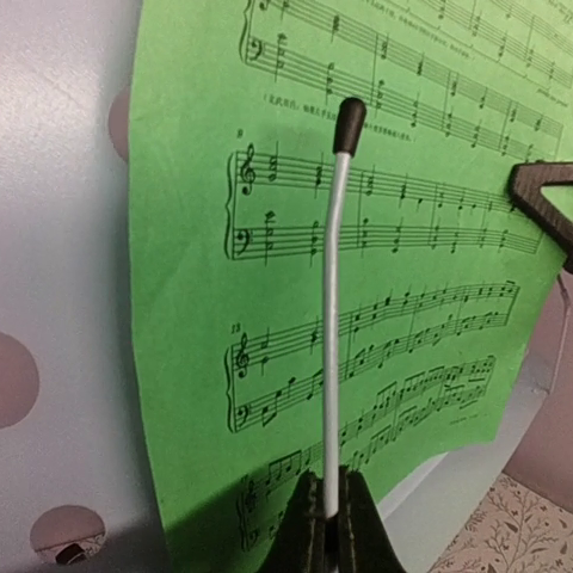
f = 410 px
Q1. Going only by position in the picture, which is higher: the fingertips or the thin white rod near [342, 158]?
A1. the thin white rod near [342, 158]

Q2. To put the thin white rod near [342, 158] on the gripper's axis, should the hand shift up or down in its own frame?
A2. up

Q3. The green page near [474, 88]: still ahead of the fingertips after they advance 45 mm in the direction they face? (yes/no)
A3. yes

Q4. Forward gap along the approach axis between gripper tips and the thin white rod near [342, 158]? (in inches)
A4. 1.1

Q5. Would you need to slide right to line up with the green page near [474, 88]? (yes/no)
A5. yes

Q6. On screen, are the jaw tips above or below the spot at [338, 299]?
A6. below

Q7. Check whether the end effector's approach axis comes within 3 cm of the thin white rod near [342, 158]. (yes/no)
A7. no

